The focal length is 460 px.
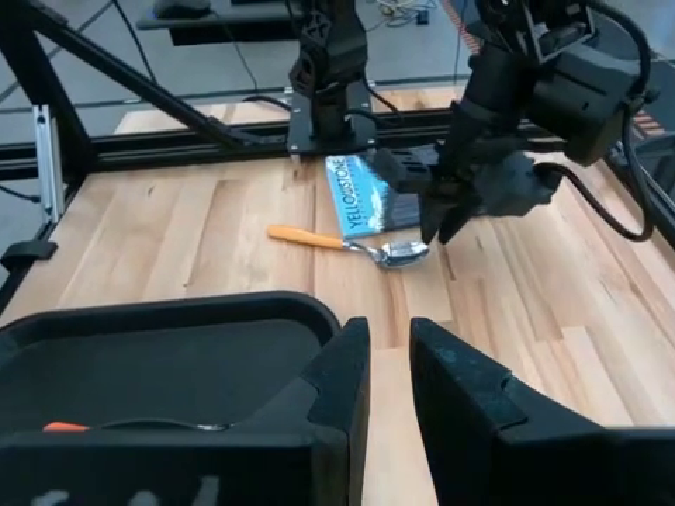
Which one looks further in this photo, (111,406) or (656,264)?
(656,264)

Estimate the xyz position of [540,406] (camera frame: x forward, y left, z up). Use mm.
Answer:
(65, -29, -22)

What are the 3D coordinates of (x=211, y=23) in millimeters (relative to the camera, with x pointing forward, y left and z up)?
(980, 268, 492)

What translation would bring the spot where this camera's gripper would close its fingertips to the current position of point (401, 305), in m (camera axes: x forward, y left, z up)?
(0.350, -0.051, -0.034)

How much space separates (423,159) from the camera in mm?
436

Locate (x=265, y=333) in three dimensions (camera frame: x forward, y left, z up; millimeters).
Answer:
(444, 70, -79)

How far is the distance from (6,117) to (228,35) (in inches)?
94.60

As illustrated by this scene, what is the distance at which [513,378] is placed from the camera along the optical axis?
0.243 ft

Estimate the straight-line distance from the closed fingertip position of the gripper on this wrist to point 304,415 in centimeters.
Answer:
5.1

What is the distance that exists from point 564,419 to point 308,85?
0.583 meters

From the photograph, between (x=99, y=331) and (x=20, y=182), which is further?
(x=20, y=182)

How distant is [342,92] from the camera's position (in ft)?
2.010

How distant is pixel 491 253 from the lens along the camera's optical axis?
0.500 meters

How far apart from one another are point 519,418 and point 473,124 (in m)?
0.370

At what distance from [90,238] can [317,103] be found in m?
0.336

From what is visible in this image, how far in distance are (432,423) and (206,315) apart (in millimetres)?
398

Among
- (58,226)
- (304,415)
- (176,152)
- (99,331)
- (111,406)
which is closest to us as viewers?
(304,415)

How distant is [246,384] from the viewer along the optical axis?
405mm

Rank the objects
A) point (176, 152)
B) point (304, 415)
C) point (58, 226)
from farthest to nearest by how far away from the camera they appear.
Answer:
point (176, 152)
point (58, 226)
point (304, 415)

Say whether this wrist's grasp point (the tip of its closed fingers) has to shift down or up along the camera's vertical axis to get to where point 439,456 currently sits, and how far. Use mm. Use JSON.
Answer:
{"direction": "down", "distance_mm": 19}

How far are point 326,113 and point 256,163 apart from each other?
0.125 metres

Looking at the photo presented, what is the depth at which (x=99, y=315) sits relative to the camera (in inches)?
18.04

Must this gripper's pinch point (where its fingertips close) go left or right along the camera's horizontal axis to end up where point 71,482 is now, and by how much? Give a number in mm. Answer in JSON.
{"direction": "left", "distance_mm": 35}

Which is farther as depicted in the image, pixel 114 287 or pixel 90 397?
pixel 114 287

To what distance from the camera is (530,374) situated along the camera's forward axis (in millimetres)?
393

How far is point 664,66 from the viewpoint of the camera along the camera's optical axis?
2.769m

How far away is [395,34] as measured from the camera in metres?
3.439
